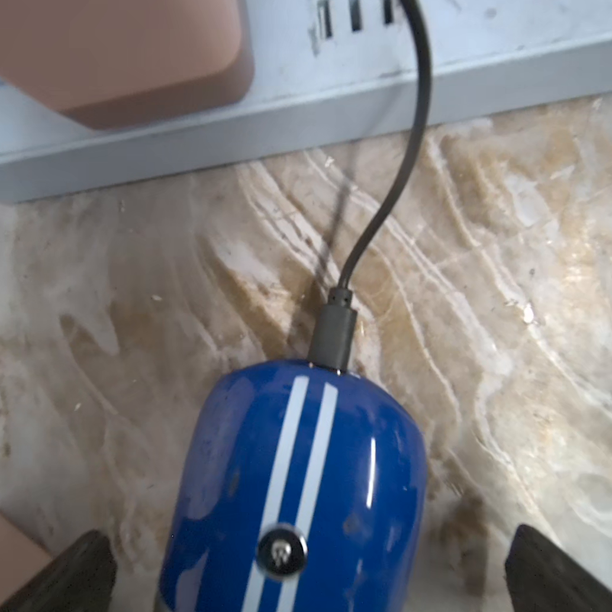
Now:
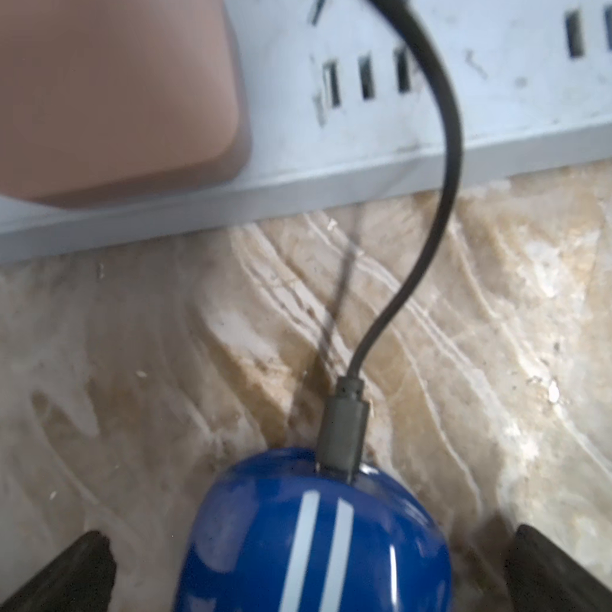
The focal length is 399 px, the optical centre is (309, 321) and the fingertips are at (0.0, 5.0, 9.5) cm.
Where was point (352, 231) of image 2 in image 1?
[347, 167]
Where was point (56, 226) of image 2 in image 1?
[85, 150]
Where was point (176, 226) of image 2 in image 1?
[188, 163]
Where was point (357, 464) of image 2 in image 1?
[345, 364]
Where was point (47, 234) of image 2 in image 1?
[77, 161]
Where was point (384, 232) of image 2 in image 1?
[376, 169]
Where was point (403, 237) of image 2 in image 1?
[393, 172]
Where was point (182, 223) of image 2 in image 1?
[194, 158]
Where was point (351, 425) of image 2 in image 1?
[340, 328]
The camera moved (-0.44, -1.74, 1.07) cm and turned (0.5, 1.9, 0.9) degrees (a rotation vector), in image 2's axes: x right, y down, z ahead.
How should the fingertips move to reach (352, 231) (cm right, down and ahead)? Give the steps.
Same point in image 1: (347, 167)
Lens distortion: small, but non-square pixels can throw off triangulation
Estimated depth ≈ 9.9 cm
Right of the camera = (x − centre x) × depth / focal length = (352 − 309) × 9.9 / 399 = 1.1 cm
Down from the camera = (y − centre y) × depth / focal length = (231 − 321) × 9.9 / 399 = -2.2 cm
From the fingertips = (right, down, depth) − fingertips = (1.1, -2.2, 9.9) − (0.0, 5.0, 9.5) = (1.1, -7.2, 0.4) cm
Between the fingers? no
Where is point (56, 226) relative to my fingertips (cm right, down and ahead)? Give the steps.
Same point in image 1: (85, 150)
Lens distortion: small, but non-square pixels can throw off triangulation
Estimated depth ≈ 7.9 cm
Right of the camera = (x − centre x) × depth / focal length = (56 − 309) × 7.9 / 399 = -5.0 cm
Down from the camera = (y − centre y) × depth / focal length = (226 − 321) × 7.9 / 399 = -1.9 cm
From the fingertips = (right, down, depth) − fingertips = (-5.0, -1.9, 7.9) − (0.0, 5.0, 9.5) = (-5.0, -6.9, -1.6) cm
Between the fingers? no
